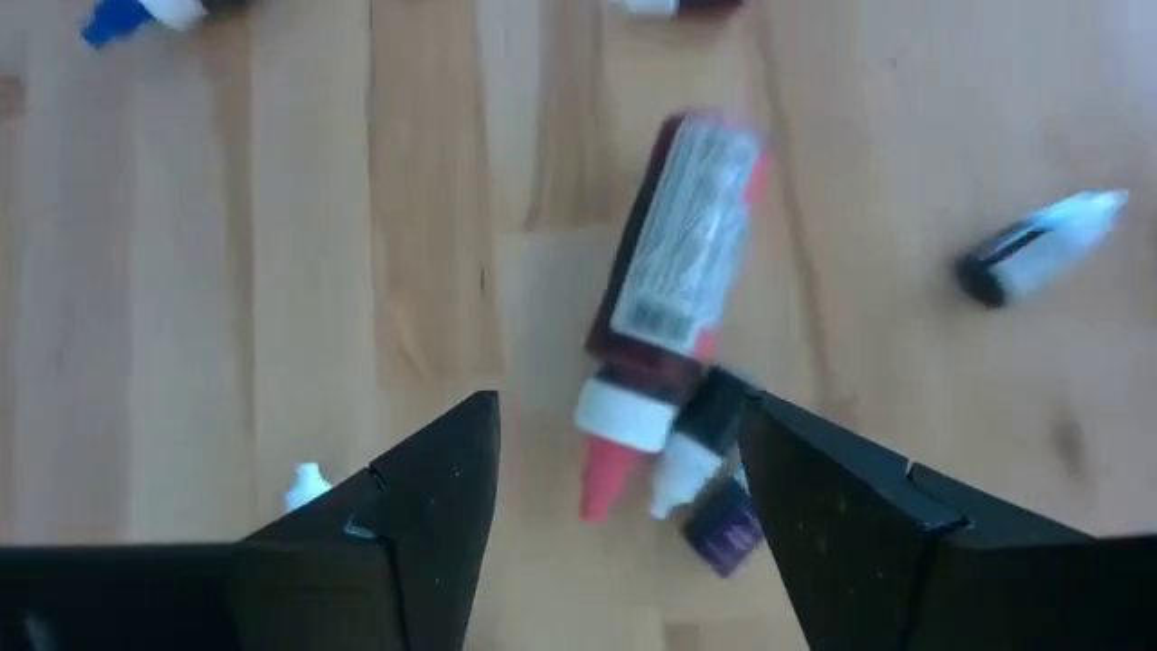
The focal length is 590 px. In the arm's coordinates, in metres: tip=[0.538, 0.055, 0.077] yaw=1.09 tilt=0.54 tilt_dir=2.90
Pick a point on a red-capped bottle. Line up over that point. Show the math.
Red-capped bottle: pixel (684, 234)
Going straight down, the gripper lands at: (642, 424)
Offset right in the image ≈ 0.013 m
Offset up in the image ≈ 0.052 m
Image right, in the arm's axes = (cos(yaw), sin(yaw)) = (cos(1.09), sin(1.09)) = (0.462, 0.887)
Image up, in the arm's axes = (-sin(yaw), cos(yaw)) = (-0.887, 0.462)
Move = offset right × image right + offset up × image up = 0.013 × (0.462, 0.887) + 0.052 × (-0.887, 0.462) = (-0.040, 0.036) m
Target = tip + move = (0.538, 0.055) + (-0.040, 0.036) = (0.498, 0.091) m
Distance to move = √((-0.040)² + 0.036²) = 0.054 m
Lined up to begin with (within 0.02 m)? 0.054 ≥ 0.02, so no
